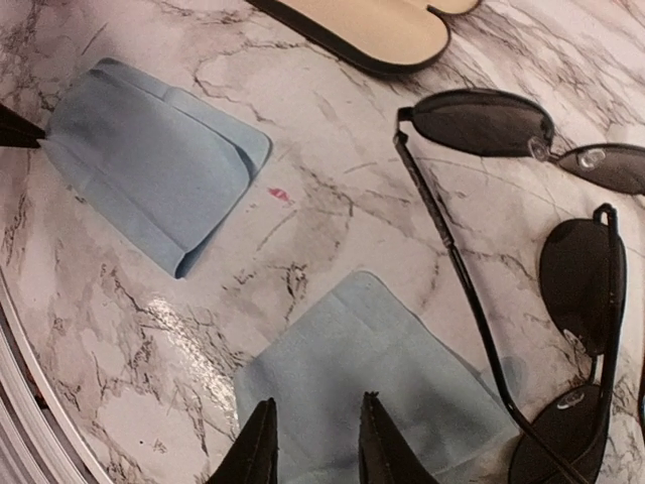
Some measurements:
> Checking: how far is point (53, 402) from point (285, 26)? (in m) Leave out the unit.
0.229
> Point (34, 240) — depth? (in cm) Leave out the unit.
14.2
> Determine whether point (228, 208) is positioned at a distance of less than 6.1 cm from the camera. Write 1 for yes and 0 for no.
0
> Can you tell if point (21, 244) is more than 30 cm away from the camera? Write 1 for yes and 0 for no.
0
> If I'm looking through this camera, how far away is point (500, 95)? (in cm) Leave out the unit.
9.2
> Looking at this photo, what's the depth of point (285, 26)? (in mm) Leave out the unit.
164
